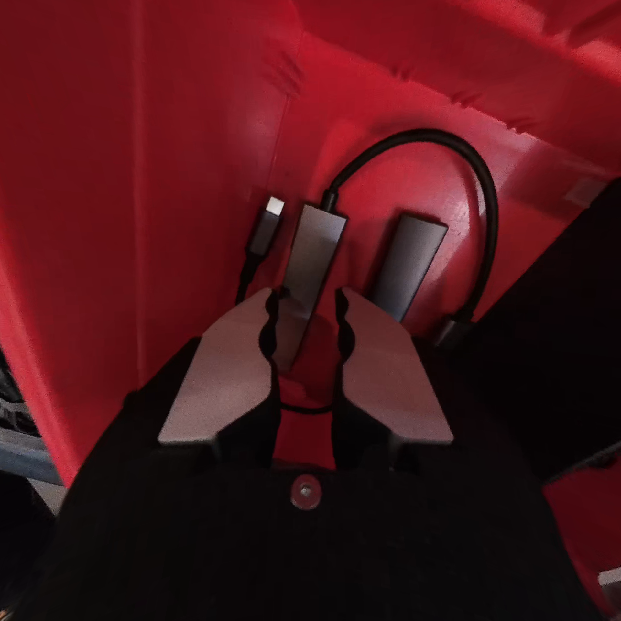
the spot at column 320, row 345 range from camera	17 cm
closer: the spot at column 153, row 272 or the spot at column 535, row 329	The spot at column 153, row 272
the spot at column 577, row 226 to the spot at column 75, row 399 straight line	18 cm
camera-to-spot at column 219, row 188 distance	9 cm
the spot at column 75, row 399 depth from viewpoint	6 cm
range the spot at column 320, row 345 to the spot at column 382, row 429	10 cm
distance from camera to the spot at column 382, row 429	6 cm
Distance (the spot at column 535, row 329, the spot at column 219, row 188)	13 cm
